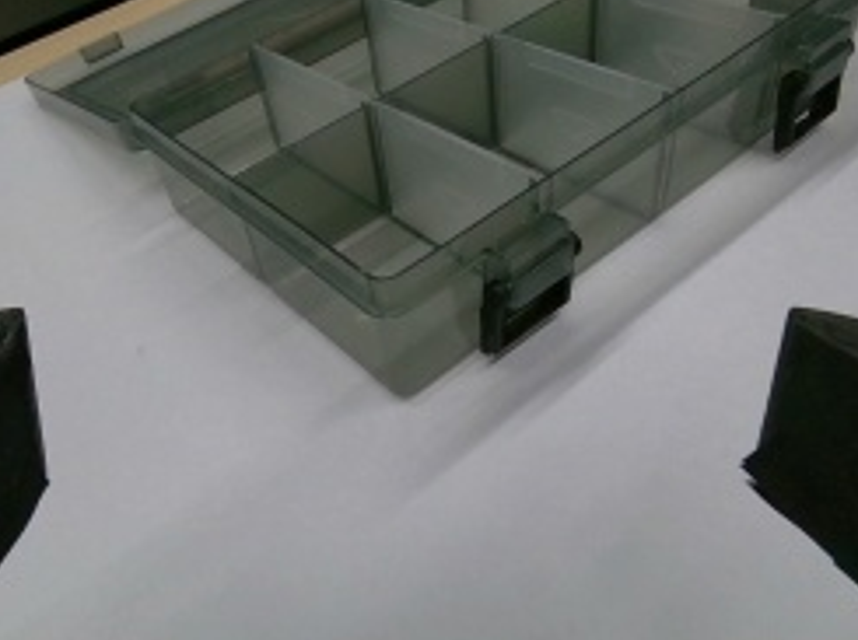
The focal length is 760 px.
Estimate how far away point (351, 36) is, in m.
0.278
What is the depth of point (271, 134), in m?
0.277
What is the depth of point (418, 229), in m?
0.231
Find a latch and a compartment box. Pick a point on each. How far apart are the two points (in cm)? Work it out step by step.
Latch: at (530, 267), depth ≈ 17.4 cm
Compartment box: at (457, 92), depth ≈ 23.3 cm
Offset in the image plane ≈ 6.0 cm
Depth offset = 23.3 − 17.4 = 5.9 cm
Straight-line distance = √(offset in the image plane² + depth offset²) = √(6.0² + 5.9²) = 8.4 cm
